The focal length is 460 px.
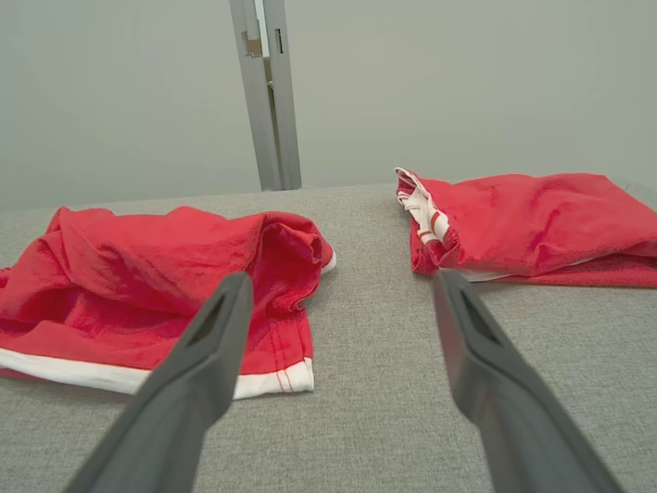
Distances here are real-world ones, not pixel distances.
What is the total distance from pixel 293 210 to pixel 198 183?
420 millimetres

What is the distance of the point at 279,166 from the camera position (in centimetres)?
81.5

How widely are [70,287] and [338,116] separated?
57.1 centimetres

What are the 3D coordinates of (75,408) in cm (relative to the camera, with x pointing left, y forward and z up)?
(14.5, 25.9, -9.3)

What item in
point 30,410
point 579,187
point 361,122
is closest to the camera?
point 30,410

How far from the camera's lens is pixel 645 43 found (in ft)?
2.356

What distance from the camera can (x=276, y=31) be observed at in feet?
2.309

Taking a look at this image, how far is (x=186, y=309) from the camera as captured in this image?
10.81 inches

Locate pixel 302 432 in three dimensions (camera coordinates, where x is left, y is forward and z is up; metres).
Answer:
(0.013, 0.240, -0.098)

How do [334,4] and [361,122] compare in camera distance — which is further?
[361,122]

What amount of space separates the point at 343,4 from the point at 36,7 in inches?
18.21

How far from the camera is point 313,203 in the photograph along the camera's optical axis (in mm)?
480

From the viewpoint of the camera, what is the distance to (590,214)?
0.345m

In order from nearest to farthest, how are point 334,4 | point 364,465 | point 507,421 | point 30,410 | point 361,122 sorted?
point 507,421
point 364,465
point 30,410
point 334,4
point 361,122

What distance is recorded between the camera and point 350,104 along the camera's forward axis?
2.498 feet

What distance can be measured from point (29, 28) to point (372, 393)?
0.772m

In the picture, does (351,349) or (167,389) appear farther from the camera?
(351,349)

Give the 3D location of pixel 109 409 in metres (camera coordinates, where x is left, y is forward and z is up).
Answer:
(0.124, 0.258, -0.093)

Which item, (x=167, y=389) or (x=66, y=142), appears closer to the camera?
(x=167, y=389)

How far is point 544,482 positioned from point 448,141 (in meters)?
0.785

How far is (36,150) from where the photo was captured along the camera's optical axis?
78.7 centimetres

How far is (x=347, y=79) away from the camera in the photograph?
0.741 meters

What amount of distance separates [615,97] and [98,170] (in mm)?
897
